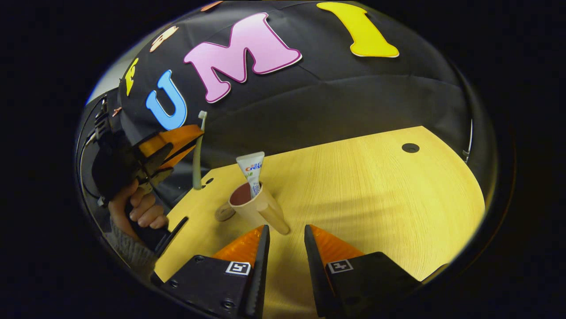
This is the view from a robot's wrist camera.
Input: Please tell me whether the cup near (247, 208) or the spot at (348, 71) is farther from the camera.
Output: The spot at (348, 71)
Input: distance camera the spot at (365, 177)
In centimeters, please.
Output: 27.4 centimeters
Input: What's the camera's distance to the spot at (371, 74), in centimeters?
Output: 26.3 centimeters
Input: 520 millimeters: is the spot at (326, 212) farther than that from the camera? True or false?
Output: False
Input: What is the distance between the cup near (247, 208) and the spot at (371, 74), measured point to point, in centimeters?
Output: 47.8 centimeters
